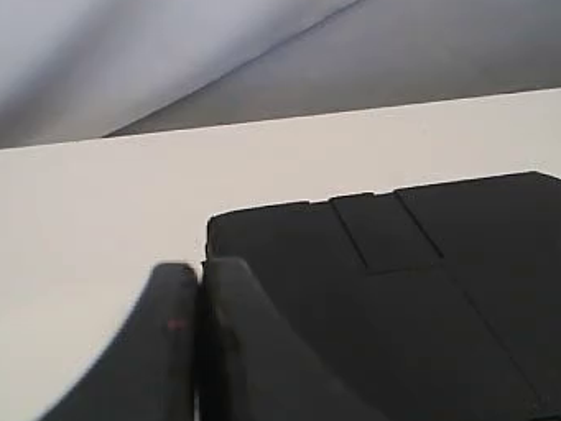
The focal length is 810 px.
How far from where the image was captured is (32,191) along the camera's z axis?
621mm

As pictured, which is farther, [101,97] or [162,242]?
[101,97]

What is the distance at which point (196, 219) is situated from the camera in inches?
22.54

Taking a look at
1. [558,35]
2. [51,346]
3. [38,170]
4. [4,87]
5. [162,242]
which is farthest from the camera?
[558,35]

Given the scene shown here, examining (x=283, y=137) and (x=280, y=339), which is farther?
(x=283, y=137)

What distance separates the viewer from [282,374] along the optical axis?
0.088 meters

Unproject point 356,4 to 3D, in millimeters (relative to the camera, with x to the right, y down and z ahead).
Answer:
(90, -244, 955)

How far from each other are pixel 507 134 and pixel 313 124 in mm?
155

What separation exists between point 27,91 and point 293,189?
463 mm

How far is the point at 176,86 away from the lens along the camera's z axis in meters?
0.962

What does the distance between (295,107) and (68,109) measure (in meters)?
0.280

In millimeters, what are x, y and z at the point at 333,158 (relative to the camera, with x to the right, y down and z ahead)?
(41, -41, 641)

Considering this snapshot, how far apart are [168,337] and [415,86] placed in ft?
3.147

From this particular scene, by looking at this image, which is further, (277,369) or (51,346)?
(51,346)

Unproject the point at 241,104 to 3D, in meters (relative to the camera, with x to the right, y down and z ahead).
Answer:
(-0.048, -0.131, 0.992)

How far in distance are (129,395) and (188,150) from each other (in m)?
0.598

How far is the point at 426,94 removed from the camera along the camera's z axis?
1.028m

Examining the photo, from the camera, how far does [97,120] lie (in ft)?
3.159

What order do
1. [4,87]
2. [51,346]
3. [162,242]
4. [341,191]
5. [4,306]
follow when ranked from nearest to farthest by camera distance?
1. [51,346]
2. [4,306]
3. [162,242]
4. [341,191]
5. [4,87]

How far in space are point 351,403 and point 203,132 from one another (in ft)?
2.072

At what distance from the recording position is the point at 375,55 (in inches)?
39.03

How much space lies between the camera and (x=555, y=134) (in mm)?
661

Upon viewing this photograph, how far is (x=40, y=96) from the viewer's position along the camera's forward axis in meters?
0.931
